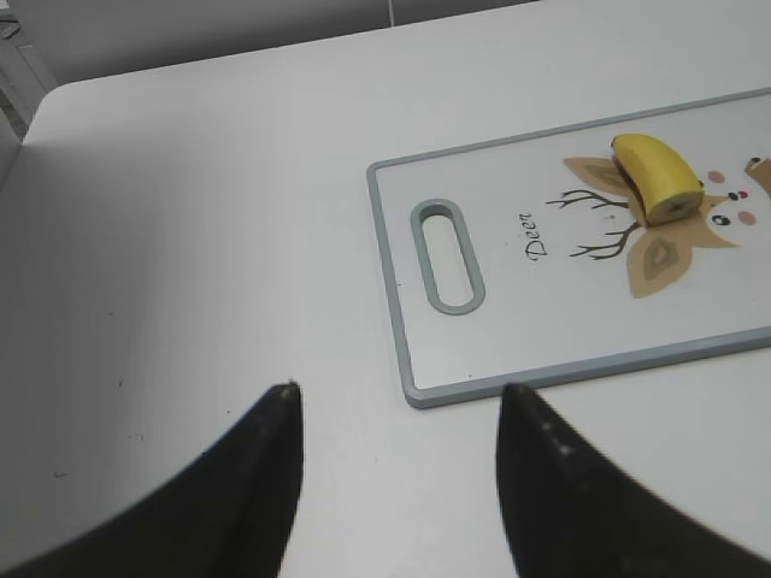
end effector to the cutting board @ x=576, y=292 axial (metres): 0.262
end effector to the banana @ x=670, y=189 axial (metres): 0.296
lateral move to align with the banana @ x=670, y=189 (metres): right by 0.186
